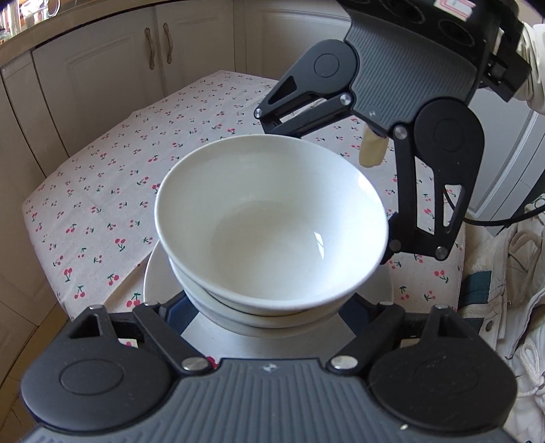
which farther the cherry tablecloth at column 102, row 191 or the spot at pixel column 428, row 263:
cherry tablecloth at column 102, row 191
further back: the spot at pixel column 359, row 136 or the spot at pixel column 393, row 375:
spot at pixel column 359, row 136
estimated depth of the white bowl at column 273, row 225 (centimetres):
15.3
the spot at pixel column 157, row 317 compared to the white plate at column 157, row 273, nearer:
spot at pixel column 157, row 317
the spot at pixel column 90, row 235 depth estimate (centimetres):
24.0
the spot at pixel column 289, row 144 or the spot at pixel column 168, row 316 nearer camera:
spot at pixel column 168, row 316
